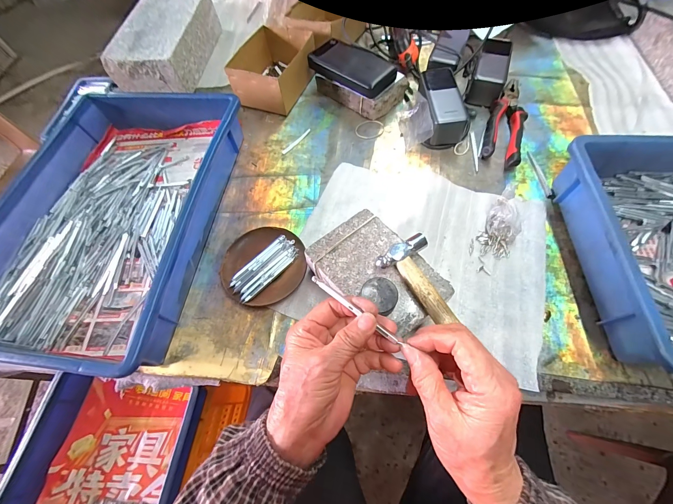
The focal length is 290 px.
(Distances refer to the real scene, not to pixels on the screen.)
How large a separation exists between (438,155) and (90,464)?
85.3 centimetres

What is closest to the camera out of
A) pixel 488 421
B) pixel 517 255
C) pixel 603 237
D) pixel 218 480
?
pixel 488 421

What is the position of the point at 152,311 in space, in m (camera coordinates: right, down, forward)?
(-0.199, 0.064, 0.309)

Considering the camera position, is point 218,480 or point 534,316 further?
point 534,316

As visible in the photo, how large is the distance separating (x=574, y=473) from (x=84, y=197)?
1.232 meters

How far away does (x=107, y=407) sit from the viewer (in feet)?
1.903

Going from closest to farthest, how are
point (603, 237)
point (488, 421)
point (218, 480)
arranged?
point (488, 421)
point (218, 480)
point (603, 237)

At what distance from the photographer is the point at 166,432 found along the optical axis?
1.831 ft

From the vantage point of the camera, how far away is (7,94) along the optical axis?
4.363 ft

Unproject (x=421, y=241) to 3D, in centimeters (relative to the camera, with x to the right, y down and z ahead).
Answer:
(9.6, -1.1, 32.1)

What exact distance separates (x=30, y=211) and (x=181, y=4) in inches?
19.31

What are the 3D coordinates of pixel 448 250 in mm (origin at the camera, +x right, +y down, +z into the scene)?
(157, -2, 399)

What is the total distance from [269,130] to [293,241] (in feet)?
0.825

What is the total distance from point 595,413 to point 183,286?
1.061 metres

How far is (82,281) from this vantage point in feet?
1.286

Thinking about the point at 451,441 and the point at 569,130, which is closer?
the point at 451,441

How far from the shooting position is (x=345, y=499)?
368mm

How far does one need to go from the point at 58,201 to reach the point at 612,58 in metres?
1.018

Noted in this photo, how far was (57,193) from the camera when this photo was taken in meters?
0.450

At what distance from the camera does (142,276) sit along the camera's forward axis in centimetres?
40.7

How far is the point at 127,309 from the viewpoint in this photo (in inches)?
15.14

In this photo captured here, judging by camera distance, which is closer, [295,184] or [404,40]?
[295,184]

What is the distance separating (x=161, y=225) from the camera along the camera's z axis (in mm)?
438
